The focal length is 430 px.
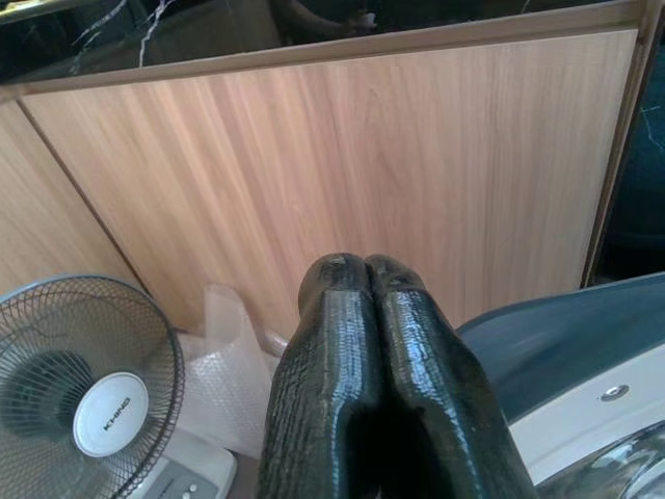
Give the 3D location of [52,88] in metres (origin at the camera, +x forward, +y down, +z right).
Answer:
(0.722, -0.271, -0.487)

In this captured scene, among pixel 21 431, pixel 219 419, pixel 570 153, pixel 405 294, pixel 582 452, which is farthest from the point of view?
pixel 219 419

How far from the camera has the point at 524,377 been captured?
188 millimetres

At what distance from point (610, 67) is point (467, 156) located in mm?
156

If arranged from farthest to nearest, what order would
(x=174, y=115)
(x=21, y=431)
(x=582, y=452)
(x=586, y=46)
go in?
(x=174, y=115)
(x=21, y=431)
(x=586, y=46)
(x=582, y=452)

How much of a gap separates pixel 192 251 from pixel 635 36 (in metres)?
0.769

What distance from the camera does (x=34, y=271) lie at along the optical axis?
2.768ft

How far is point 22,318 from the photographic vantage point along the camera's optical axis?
1.690 ft

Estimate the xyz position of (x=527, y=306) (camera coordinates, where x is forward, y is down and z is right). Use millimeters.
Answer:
(193, 27, 87)

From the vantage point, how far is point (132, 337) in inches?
23.51

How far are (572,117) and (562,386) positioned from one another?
1.090 feet

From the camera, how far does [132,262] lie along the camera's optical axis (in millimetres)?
1006

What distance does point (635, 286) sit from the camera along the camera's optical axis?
179mm

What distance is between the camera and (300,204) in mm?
651

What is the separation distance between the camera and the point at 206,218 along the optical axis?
0.779 meters

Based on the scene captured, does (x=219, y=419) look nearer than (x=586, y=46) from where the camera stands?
No

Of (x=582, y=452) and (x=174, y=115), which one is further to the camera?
(x=174, y=115)

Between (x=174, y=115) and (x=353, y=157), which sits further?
(x=174, y=115)

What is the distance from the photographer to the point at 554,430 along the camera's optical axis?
196mm

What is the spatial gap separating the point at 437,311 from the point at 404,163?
476 millimetres

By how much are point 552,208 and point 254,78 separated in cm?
39.4

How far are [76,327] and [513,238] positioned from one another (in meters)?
0.588

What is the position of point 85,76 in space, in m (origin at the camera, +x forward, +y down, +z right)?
(0.664, -0.269, -0.396)
